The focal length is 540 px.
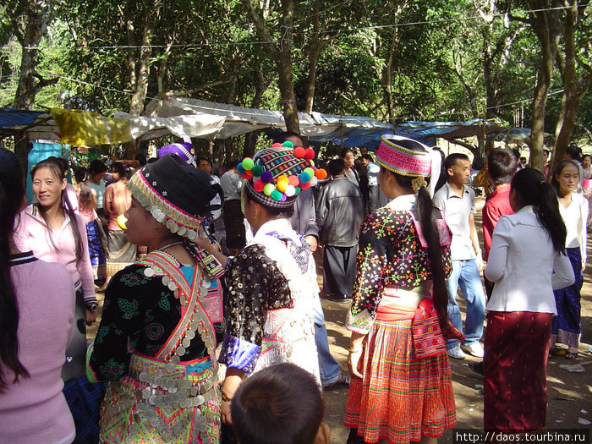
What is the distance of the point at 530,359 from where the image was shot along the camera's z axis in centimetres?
335

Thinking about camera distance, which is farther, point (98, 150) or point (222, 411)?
point (98, 150)

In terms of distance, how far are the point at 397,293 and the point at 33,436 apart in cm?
183

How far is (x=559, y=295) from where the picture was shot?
17.3 ft

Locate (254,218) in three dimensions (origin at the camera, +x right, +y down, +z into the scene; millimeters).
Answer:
(-209, -17, 2707)

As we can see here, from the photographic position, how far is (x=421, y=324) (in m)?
2.85

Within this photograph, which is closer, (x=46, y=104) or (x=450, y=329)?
(x=450, y=329)

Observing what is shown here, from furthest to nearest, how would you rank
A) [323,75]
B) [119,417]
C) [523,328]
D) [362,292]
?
1. [323,75]
2. [523,328]
3. [362,292]
4. [119,417]

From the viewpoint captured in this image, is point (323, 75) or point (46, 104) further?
point (46, 104)

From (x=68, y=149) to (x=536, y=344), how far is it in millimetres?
13657

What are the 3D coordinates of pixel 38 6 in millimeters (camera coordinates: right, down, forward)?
(-6024, -5045, 12711)

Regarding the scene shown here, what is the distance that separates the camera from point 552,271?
3.71m

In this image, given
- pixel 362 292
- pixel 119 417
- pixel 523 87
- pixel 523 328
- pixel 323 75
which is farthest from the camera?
pixel 523 87

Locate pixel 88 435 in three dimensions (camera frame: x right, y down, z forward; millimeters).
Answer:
(-839, 861, 2195)

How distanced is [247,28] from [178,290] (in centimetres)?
1722

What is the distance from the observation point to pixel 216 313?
2.28 m

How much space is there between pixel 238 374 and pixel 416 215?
1280 millimetres

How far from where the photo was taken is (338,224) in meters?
7.40

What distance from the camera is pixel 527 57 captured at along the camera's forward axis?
28172mm

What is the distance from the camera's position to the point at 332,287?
7609mm

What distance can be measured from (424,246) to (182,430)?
59.6 inches

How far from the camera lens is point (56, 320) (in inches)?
67.9

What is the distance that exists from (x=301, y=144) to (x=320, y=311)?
4.72ft
